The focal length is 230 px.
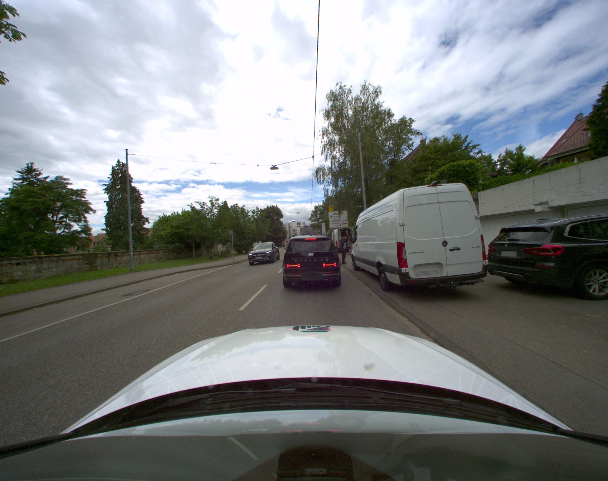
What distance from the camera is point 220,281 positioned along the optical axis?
968 centimetres

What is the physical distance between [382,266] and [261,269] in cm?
786

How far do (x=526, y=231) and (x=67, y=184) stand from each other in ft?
187

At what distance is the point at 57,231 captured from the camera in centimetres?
3624

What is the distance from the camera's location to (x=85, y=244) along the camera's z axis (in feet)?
146

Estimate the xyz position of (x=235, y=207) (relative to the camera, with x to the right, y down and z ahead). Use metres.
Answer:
(-10.37, -4.50, 32.56)

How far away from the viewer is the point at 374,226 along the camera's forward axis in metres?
6.95

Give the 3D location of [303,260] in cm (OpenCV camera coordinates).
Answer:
(-15, 62, 678)

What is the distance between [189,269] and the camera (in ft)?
53.6

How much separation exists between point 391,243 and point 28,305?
36.5 ft

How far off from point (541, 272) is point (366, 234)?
446 centimetres

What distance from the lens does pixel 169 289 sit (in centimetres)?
884

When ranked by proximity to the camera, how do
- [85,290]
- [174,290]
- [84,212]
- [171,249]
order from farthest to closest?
[84,212] > [171,249] > [85,290] > [174,290]

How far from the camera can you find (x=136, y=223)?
46.5 m

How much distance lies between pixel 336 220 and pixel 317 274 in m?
17.9

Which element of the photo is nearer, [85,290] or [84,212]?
[85,290]

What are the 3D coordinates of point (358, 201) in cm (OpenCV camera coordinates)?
(456, -336, 2082)

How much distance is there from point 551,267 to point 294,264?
569 centimetres

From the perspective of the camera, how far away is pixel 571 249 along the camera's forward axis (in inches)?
177

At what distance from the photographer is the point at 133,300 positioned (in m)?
7.25

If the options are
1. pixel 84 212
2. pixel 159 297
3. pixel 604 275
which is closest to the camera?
pixel 604 275

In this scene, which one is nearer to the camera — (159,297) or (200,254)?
(159,297)
